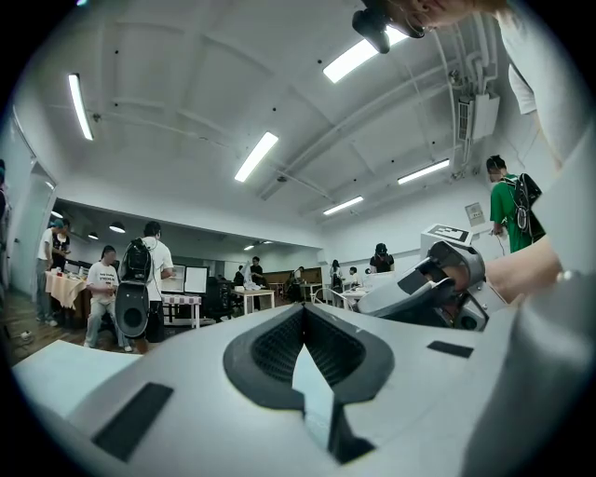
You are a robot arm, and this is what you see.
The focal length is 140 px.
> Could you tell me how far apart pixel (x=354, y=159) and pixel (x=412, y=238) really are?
About 2.828 metres
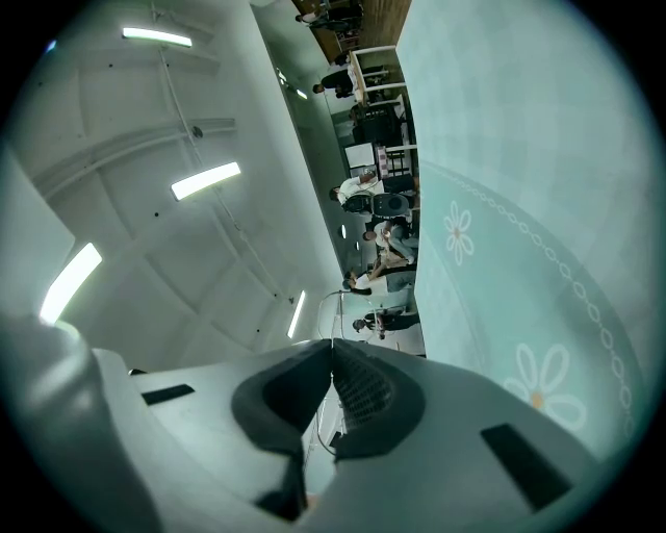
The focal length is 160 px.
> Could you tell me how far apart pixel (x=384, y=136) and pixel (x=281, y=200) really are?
About 2.574 metres
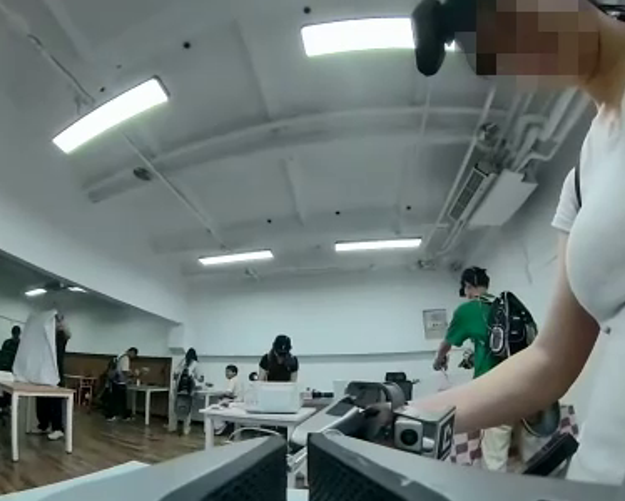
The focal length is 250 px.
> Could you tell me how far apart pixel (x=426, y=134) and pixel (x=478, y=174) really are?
About 0.705 metres
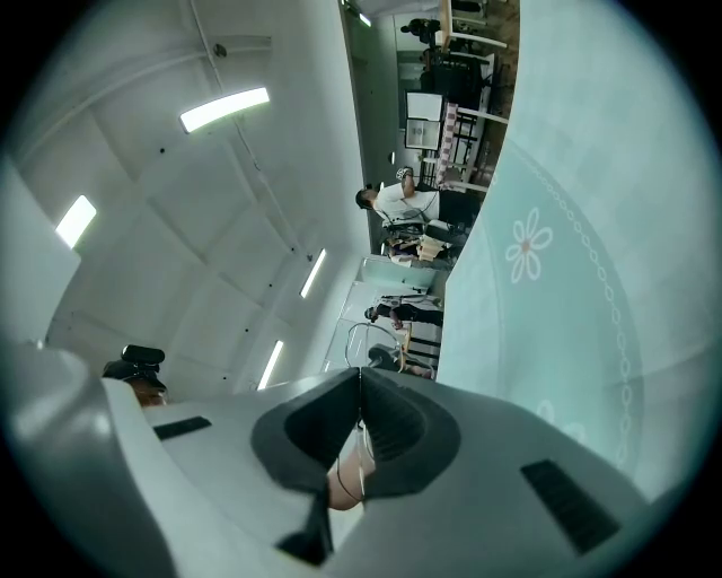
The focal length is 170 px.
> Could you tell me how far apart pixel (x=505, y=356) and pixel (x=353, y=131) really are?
About 3.621 metres
